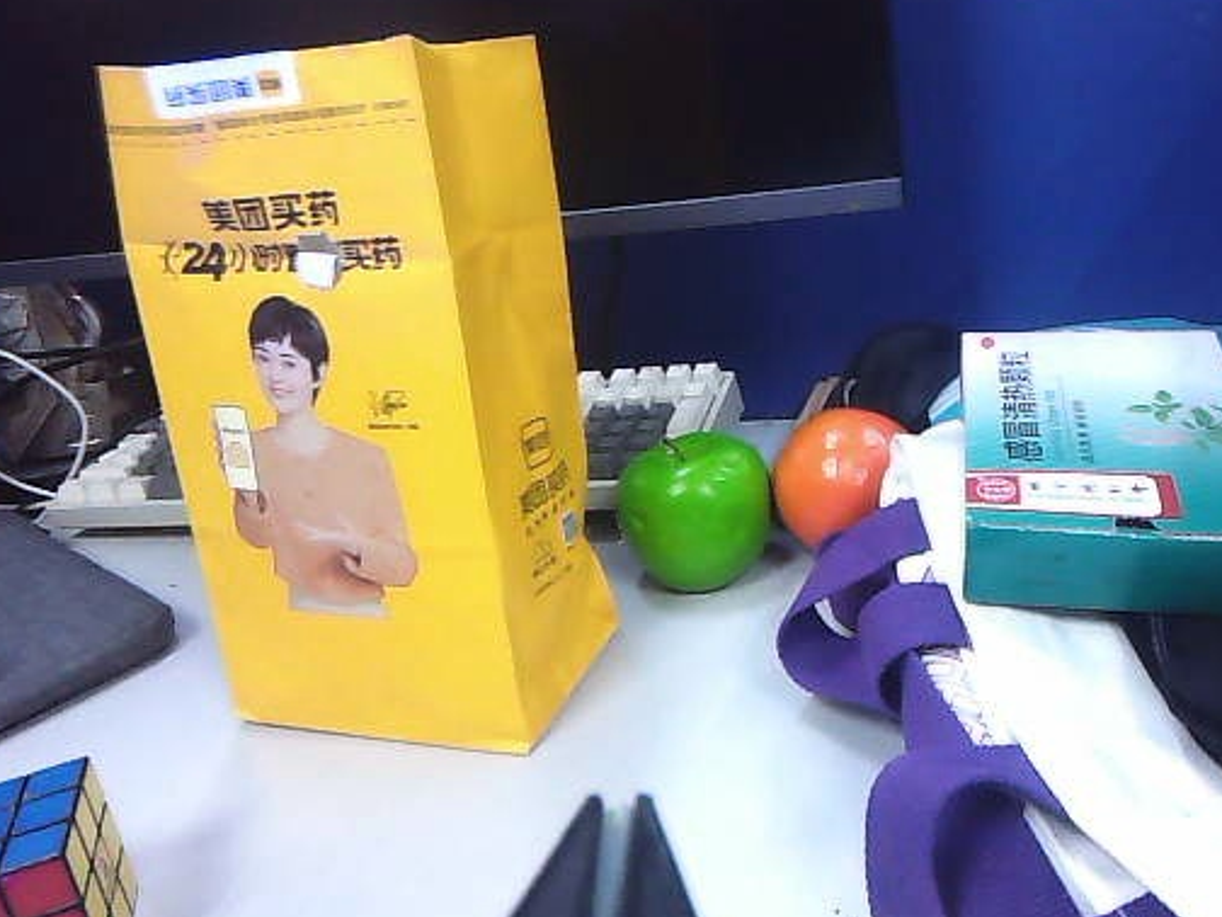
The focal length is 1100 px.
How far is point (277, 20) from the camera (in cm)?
61.8
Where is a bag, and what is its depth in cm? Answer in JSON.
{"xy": [343, 214], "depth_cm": 39.8}
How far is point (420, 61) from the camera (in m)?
0.378
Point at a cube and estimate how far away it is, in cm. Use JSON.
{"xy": [35, 886], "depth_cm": 33.8}
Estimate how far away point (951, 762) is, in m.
0.317
